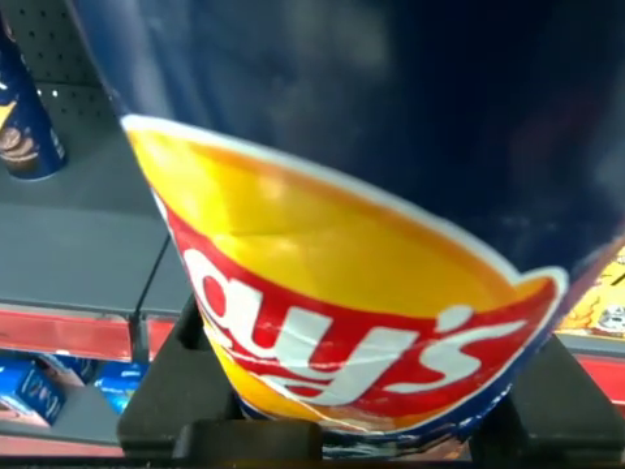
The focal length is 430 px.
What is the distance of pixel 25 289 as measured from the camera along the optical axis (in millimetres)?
391

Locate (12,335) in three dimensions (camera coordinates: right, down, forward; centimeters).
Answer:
(-27.2, 9.2, 39.1)

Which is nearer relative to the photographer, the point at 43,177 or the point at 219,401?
the point at 219,401

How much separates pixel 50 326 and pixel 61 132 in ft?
0.92

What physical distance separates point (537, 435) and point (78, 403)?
2.589 ft

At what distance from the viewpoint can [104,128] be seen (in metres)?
0.55

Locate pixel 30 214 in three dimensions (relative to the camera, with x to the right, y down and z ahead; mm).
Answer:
(-297, -22, 455)

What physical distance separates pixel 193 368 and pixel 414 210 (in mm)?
62

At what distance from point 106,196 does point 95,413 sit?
0.41 m

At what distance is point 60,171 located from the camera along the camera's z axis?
50.3 centimetres

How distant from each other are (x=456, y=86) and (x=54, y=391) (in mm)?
808

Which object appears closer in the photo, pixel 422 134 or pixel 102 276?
pixel 422 134

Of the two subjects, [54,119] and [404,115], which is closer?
[404,115]

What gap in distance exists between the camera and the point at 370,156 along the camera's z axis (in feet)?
0.13

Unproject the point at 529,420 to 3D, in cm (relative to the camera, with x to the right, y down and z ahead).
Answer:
(3.8, 3.3, 7.4)

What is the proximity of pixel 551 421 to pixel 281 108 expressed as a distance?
0.238 ft

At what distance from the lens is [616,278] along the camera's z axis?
0.32m

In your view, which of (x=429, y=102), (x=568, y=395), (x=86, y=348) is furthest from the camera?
(x=86, y=348)

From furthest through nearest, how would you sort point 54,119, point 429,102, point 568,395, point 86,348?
point 54,119
point 86,348
point 568,395
point 429,102

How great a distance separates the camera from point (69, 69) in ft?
1.76

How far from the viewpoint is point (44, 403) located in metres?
0.66

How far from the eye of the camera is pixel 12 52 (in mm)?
450

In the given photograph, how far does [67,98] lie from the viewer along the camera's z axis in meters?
0.56
